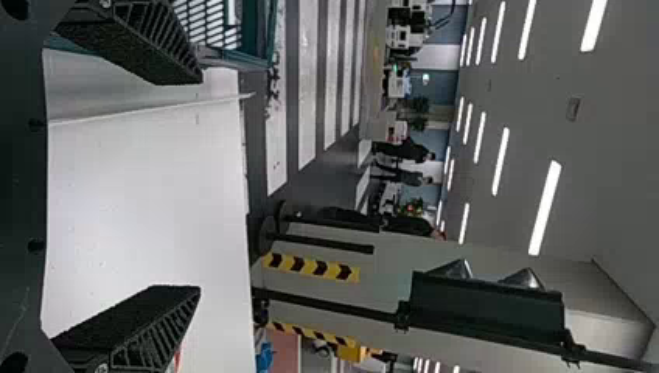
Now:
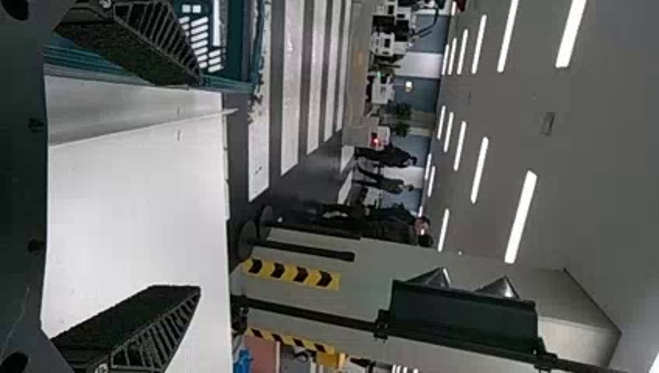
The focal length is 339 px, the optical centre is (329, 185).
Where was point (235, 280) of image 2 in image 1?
[256, 273]
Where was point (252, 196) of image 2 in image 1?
[271, 191]
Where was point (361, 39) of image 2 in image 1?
[376, 32]
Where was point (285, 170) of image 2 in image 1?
[302, 164]
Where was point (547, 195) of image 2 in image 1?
[573, 184]
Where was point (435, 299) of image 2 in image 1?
[456, 290]
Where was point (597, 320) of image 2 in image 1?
[628, 313]
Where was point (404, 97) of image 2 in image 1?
[422, 90]
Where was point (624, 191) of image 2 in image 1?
[657, 178]
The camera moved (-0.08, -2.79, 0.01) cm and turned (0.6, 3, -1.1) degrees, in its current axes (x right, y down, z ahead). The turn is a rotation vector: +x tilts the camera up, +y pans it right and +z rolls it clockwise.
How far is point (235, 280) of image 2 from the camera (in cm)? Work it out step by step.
Match in image 1: (256, 273)
Lens distortion: small
With the camera's turn undone = (256, 273) rotated by (-0.6, -3, 1.1) degrees = (235, 276)
Parallax in y = 276 - 280 = -4 px, too small to triangulate
Depth ≈ 263.5 cm
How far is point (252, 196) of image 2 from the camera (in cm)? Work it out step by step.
Match in image 1: (271, 191)
Lens distortion: small
With the camera's turn undone = (271, 191) rotated by (-0.6, -3, 1.1) degrees = (252, 193)
Parallax in y = 193 - 196 = -3 px, too small to triangulate
Depth ≈ 278.1 cm
